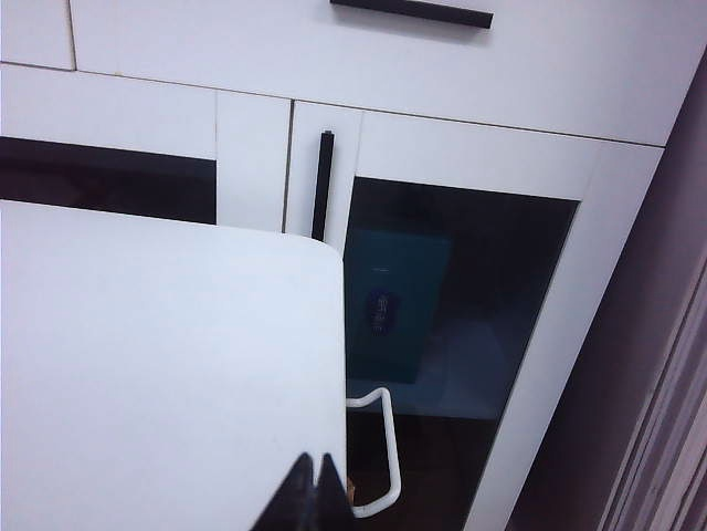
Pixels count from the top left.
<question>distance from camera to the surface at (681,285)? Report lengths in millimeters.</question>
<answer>540 millimeters from the camera.</answer>
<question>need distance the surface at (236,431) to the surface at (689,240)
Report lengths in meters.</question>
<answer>Around 0.501 meters.</answer>
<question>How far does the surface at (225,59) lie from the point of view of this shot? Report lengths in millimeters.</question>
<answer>Roughly 473 millimeters from the viewpoint.</answer>
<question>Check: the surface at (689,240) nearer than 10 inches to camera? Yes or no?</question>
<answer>no</answer>
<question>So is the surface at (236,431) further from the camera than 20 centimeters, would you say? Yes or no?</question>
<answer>yes</answer>
